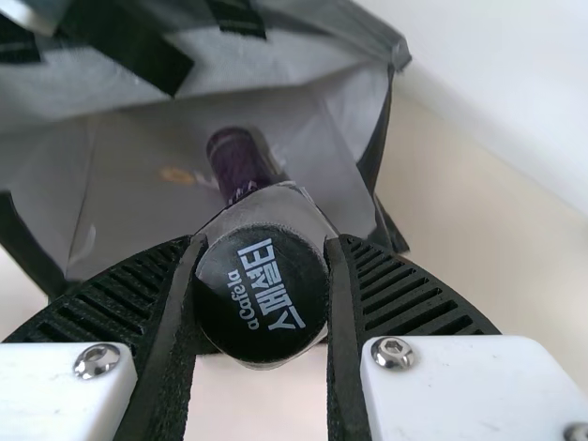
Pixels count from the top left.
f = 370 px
In the comparison between pixel (x=255, y=9) and pixel (x=460, y=258), the closer to the camera is pixel (x=255, y=9).
The distance between the camera and pixel (x=436, y=220) comes out to forty centimetres.
Pixel (x=532, y=376) lies at a distance from pixel (x=533, y=207) of about forty centimetres.
The distance between the lens and pixel (x=533, y=207) is forty centimetres.
In this image, the depth of pixel (x=140, y=68) is roughly eighteen centimetres.
From the viewpoint of this photo, pixel (x=532, y=376) is six centimetres away.
The straight-line distance between pixel (x=255, y=9) and pixel (x=436, y=220) is twenty-nine centimetres.
